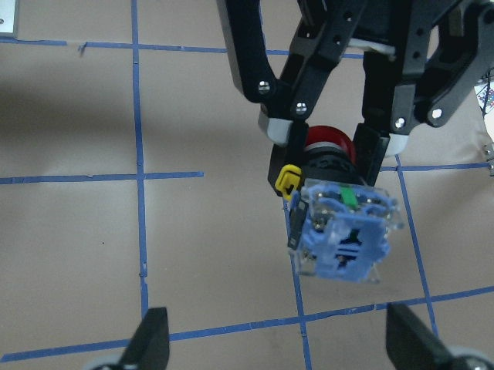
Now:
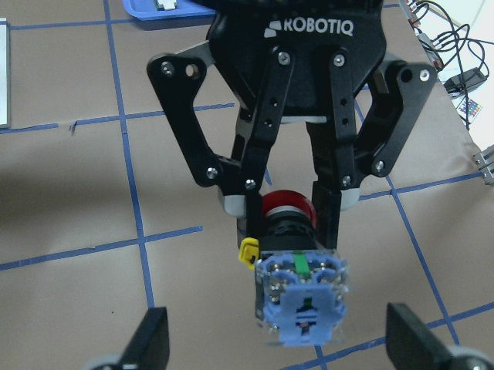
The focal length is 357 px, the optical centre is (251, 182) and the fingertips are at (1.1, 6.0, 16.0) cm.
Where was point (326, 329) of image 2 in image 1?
[365, 267]
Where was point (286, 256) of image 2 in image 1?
[332, 187]
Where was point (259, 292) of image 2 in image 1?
[296, 220]
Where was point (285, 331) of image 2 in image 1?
[322, 262]
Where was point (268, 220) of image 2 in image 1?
[309, 153]
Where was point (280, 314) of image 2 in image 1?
[322, 242]
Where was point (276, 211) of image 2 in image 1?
[318, 146]
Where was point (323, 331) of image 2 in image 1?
[361, 268]
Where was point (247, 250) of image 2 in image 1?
[286, 178]
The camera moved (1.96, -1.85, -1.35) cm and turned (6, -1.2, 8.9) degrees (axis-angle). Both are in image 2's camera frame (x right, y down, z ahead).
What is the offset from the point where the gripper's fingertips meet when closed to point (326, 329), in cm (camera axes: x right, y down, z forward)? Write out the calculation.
Same point in image 1: (365, 267)
Lens distortion: small
Corrected for the turn = (365, 267) rotated by (-6, 1.2, -8.9) degrees = (392, 288)
Shift in x = 392 - 326 = 66 px
Pixels from centre = 392 - 251 = 141 px
Depth = (focal length · move right - pixels from centre · move ahead) / shift = (357 · 1.96 - 141 · (-1.35)) / 66 = (699.72 - (-190.35)) / 66 = 890.07 / 66 = 13.5 cm
Right of the camera = (x - centre x) · depth / focal length = (326 - 251) · 13.5 / 357 = 2.8 cm
Down from the camera = (y - centre y) · depth / focal length = (329 - 182) · 13.5 / 357 = 5.6 cm
From the fingertips = (right, down, depth) - fingertips = (2.8, 5.6, 13.5) - (1.1, 6.0, 16.0) = (1.7, -0.4, -2.5) cm
Would closing now pinch that exact spot? yes
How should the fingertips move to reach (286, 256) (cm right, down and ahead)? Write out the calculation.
Same point in image 1: (332, 187)
Lens distortion: small
Corrected for the turn = (332, 187) rotated by (-6, 1.2, -8.9) degrees = (343, 211)
Shift in x = 343 - 286 = 57 px
Pixels from centre = 343 - 251 = 92 px
Depth = (focal length · move right - pixels from centre · move ahead) / shift = (357 · 1.96 - 92 · (-1.35)) / 57 = (699.72 - (-124.2)) / 57 = 823.92 / 57 = 14.5 cm
Right of the camera = (x - centre x) · depth / focal length = (286 - 251) · 14.5 / 357 = 1.4 cm
Down from the camera = (y - centre y) · depth / focal length = (256 - 182) · 14.5 / 357 = 3.0 cm
From the fingertips = (right, down, depth) - fingertips = (1.4, 3.0, 14.5) - (1.1, 6.0, 16.0) = (0.3, -3.0, -1.5) cm
Would closing now pinch that exact spot? no
